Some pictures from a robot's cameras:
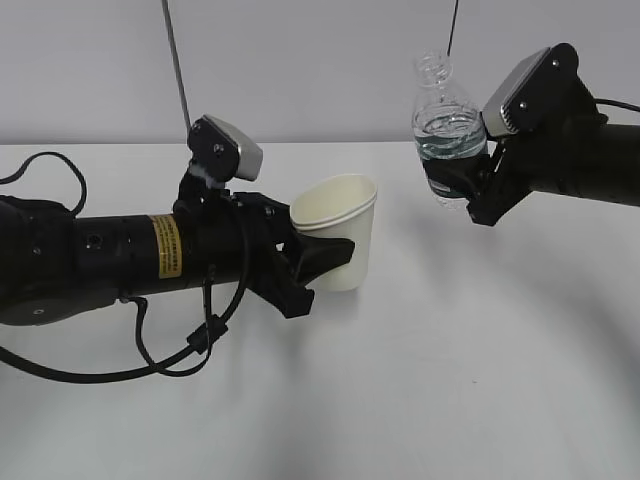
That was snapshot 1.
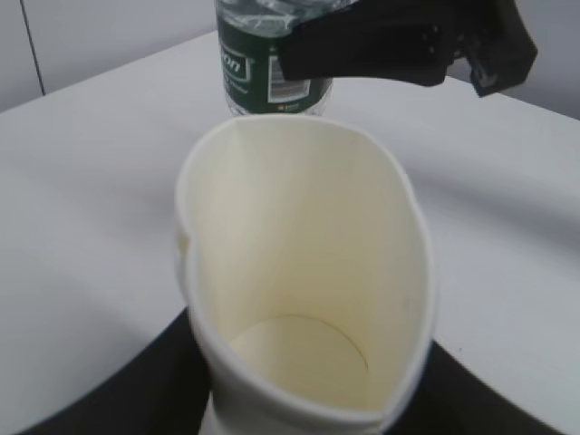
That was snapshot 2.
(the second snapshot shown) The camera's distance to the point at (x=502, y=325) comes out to 300 millimetres.
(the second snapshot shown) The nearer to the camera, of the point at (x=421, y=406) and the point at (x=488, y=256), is the point at (x=421, y=406).
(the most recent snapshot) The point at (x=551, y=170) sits 465 millimetres from the camera.
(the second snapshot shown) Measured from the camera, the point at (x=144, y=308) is 276 millimetres away.
